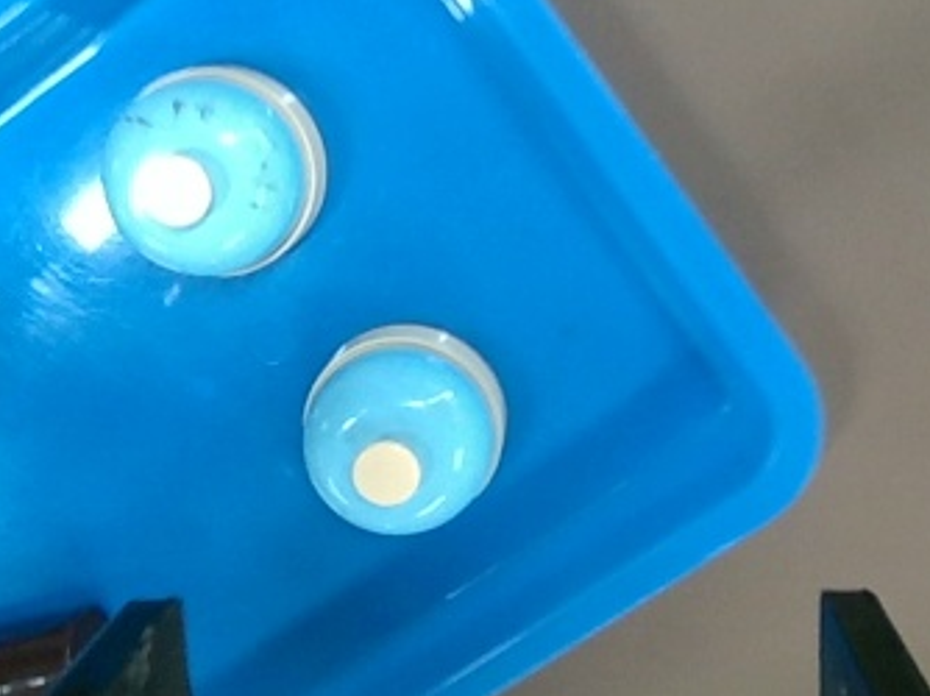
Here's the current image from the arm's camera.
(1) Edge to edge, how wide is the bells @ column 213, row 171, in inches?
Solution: 2.4 inches
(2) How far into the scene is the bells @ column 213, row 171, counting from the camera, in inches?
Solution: 11.9 inches
